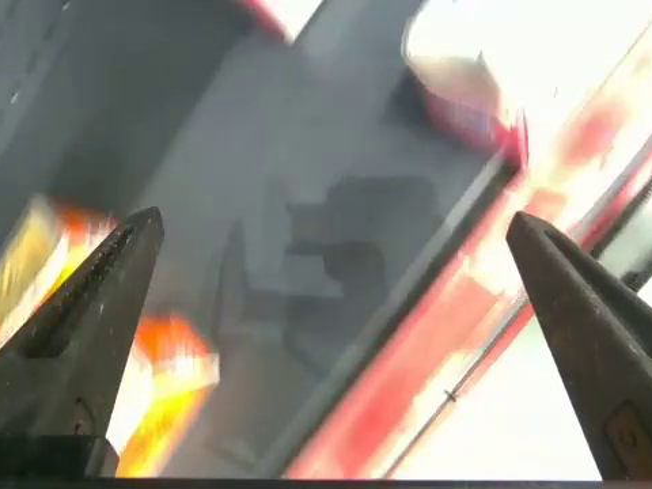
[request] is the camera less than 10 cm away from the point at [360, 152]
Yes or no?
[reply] no
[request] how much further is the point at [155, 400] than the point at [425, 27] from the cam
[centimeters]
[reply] around 5.0 cm
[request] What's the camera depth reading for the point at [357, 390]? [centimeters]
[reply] around 19.0 cm
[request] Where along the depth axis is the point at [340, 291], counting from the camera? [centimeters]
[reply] around 19.5 cm
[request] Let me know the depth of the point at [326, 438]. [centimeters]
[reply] around 19.5 cm
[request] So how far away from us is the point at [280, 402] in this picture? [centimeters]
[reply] around 19.6 cm
